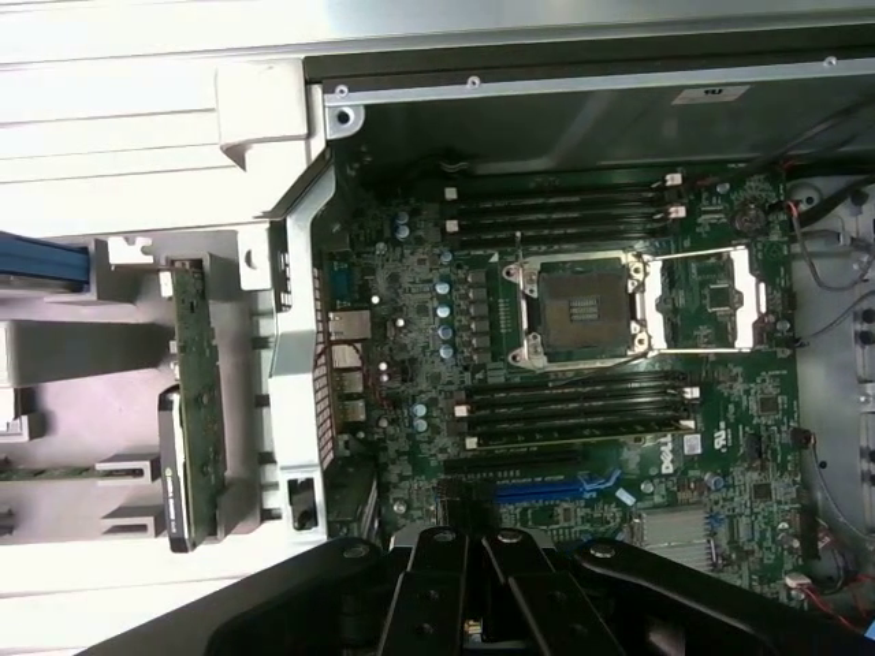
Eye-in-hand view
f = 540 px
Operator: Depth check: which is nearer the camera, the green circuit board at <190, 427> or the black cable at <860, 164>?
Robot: green circuit board
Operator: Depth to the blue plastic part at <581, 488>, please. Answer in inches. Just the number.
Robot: 13.7
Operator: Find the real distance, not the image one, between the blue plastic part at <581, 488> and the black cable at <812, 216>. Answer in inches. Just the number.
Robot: 9.8
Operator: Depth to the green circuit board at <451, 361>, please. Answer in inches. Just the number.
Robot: 13.9
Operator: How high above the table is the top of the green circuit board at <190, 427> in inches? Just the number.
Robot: 3.2
